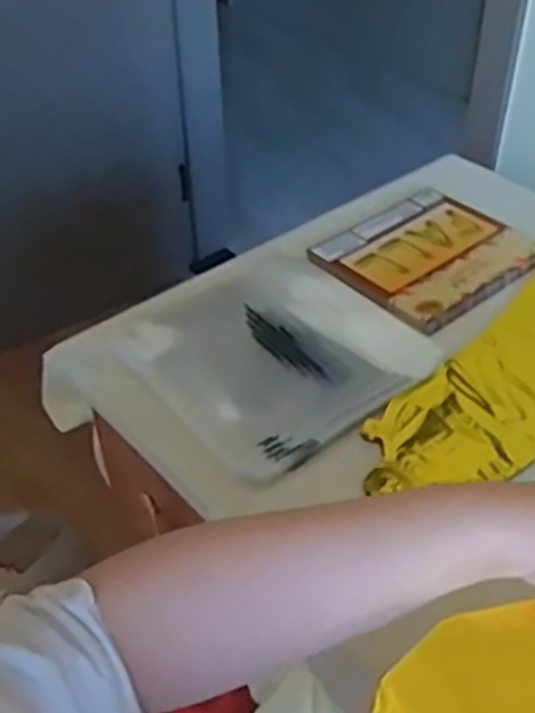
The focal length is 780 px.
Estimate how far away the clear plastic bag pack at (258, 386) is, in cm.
68.9
